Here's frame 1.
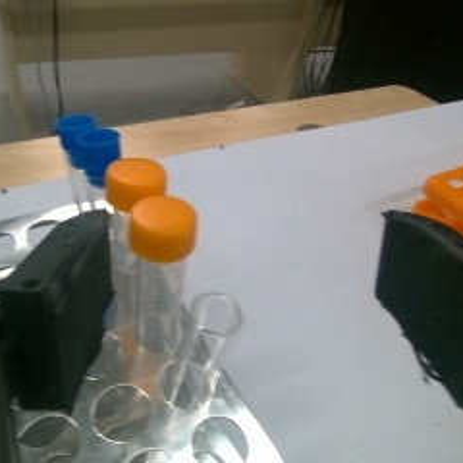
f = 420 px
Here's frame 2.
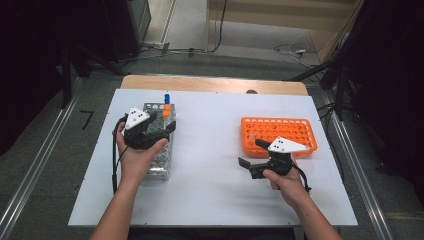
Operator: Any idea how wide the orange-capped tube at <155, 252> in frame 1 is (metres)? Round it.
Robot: 0.02m
